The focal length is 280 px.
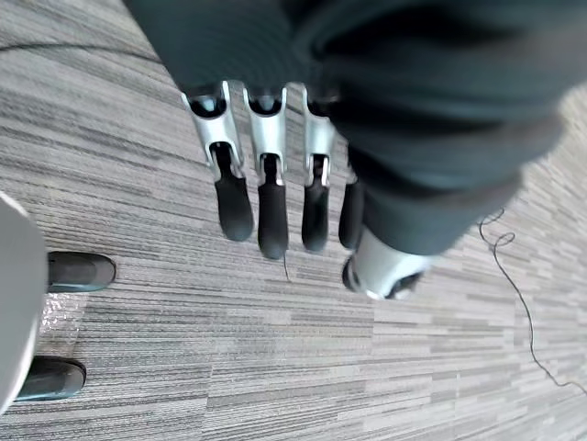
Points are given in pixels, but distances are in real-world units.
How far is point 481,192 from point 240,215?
10.3 cm

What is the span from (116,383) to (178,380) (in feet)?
0.353

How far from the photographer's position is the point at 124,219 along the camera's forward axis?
540mm

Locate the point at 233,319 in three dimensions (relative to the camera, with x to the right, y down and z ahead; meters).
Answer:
(-0.155, 0.205, 0.626)

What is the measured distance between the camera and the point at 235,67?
0.247 feet

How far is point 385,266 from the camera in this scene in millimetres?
130

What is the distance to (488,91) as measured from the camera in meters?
0.055

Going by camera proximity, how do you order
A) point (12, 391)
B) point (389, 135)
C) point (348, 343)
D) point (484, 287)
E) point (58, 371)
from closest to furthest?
1. point (389, 135)
2. point (12, 391)
3. point (58, 371)
4. point (348, 343)
5. point (484, 287)

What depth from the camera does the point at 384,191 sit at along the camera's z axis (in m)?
0.079

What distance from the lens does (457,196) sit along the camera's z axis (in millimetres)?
70

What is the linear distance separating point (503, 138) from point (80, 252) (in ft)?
2.080

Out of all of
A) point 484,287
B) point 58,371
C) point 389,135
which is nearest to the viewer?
point 389,135

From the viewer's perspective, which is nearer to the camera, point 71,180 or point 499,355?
point 71,180

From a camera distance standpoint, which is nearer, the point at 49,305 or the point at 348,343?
the point at 49,305

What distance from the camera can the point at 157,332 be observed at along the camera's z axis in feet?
1.816

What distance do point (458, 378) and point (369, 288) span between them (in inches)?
45.41

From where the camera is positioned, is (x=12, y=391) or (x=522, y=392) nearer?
(x=12, y=391)

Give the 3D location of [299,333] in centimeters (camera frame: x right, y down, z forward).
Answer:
(-0.7, 27.0, 71.0)

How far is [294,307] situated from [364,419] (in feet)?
1.344

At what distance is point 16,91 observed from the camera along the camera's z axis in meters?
0.476

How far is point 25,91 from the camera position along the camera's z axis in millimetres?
483

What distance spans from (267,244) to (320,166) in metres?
0.051

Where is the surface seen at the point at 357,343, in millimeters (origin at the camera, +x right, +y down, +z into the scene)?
(159, 331, 800)
